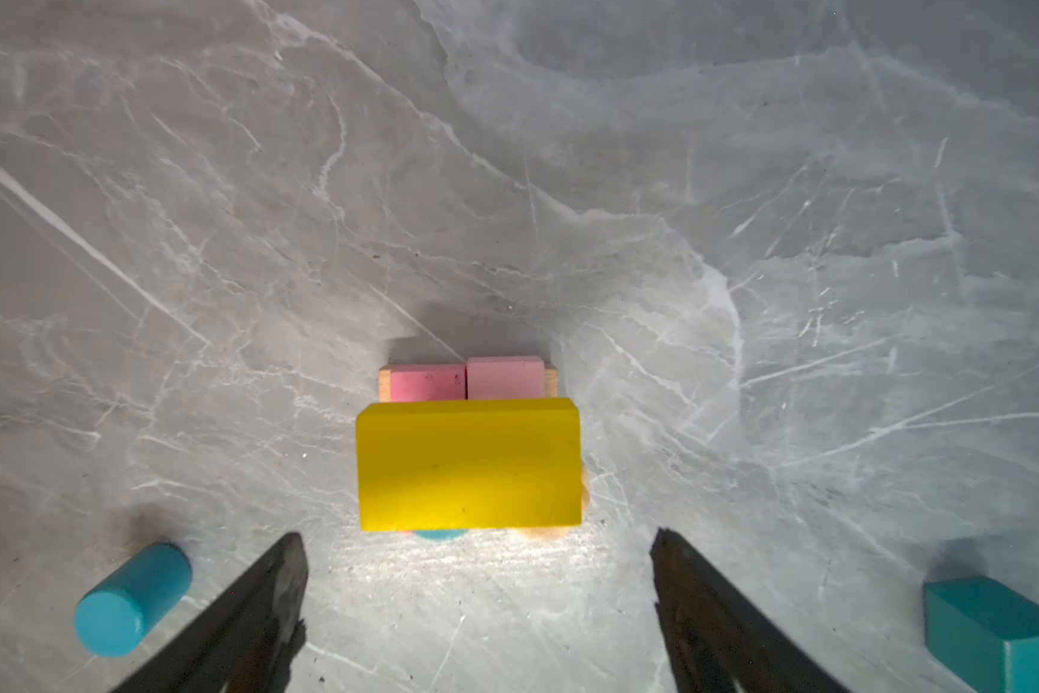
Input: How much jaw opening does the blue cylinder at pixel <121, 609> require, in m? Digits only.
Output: 0.027
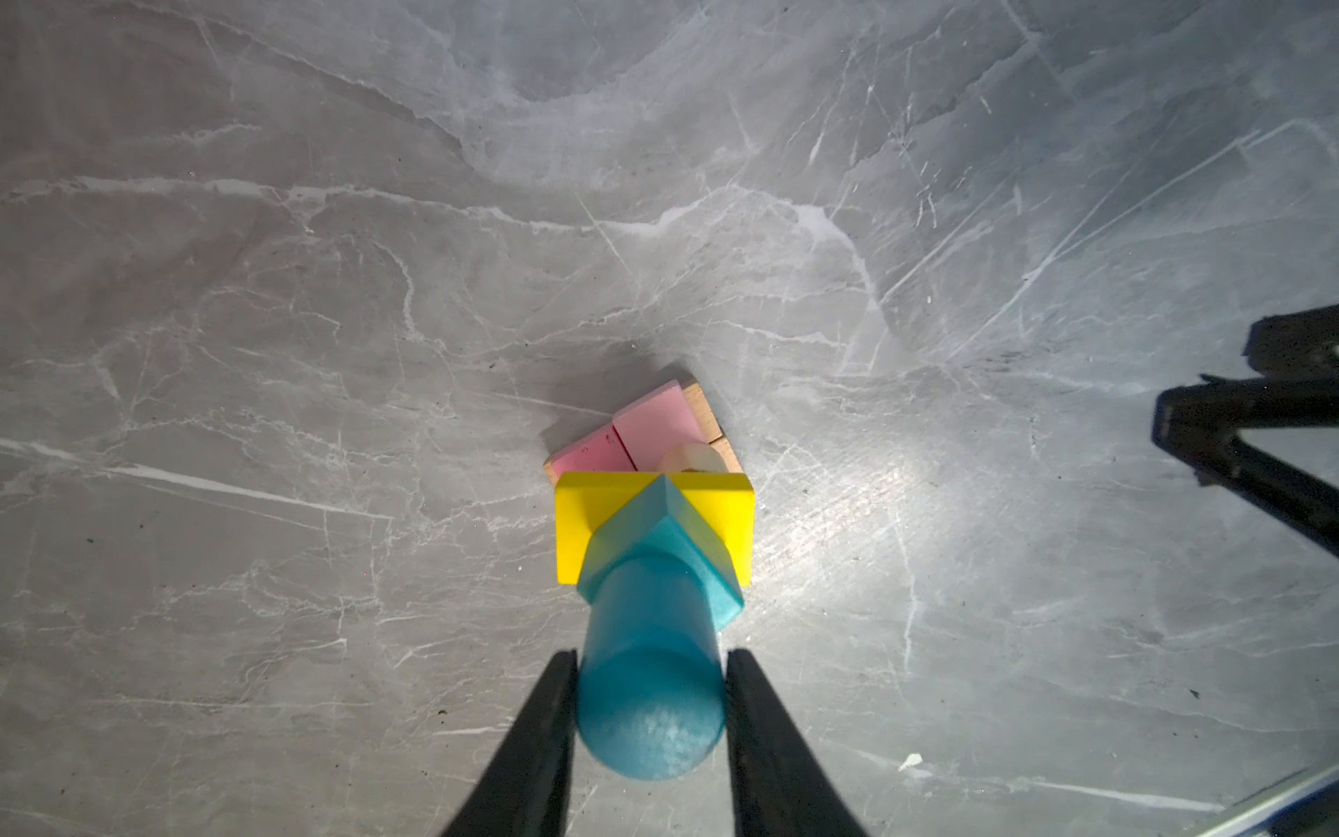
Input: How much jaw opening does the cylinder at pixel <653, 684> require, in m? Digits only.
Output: 0.026
